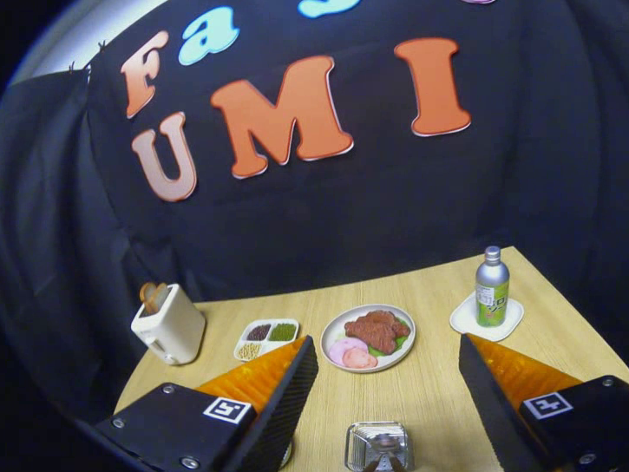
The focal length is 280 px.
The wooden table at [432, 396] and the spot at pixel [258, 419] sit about 422 millimeters from each other.
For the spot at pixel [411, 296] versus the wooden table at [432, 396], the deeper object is the spot at pixel [411, 296].
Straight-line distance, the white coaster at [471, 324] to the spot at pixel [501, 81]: 712 millimeters.
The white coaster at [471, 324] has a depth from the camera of 462 millimeters.
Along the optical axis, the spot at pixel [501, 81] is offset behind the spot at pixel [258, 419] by 455 millimeters.
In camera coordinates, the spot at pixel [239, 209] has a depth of 863 millimeters.
